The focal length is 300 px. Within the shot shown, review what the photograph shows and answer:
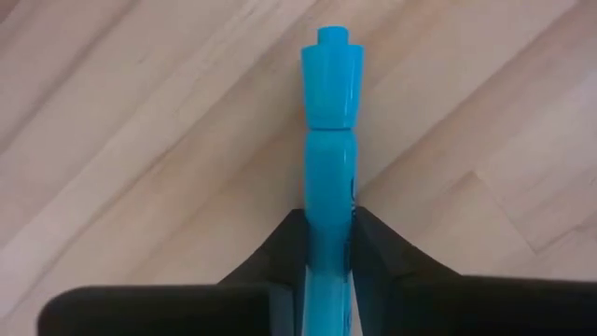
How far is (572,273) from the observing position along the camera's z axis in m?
0.119

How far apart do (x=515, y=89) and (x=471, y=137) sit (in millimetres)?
21

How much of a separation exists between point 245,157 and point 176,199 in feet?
0.098

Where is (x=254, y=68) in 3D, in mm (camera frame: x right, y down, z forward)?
(-13, -33, 98)

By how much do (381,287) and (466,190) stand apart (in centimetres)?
6.3

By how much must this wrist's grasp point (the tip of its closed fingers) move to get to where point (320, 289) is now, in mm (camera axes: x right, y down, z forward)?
(-3, 19, -16)

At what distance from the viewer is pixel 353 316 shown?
0.112m

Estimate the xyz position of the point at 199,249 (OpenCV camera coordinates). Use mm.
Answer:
(-36, 30, 114)

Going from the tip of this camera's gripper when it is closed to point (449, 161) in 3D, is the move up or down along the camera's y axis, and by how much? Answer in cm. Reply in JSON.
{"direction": "up", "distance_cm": 2.1}

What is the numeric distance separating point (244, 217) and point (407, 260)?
0.061 meters

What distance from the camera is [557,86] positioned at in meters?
0.101

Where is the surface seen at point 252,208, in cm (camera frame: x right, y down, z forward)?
(-1.6, 1.4, 11.0)

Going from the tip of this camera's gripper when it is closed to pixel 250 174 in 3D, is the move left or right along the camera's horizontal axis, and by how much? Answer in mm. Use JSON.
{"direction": "left", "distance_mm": 26}

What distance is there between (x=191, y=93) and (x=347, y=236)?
0.224 feet

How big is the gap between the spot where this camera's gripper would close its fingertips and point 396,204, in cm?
2.7

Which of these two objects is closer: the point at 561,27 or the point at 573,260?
the point at 561,27

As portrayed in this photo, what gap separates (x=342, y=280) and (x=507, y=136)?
3.01 inches

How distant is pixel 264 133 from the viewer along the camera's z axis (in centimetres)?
10.3

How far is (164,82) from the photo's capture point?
0.323 feet

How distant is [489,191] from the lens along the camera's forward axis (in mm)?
110

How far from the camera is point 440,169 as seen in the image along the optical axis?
10.7 centimetres

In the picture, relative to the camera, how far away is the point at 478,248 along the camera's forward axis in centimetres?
11.5

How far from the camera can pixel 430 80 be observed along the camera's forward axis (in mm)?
100
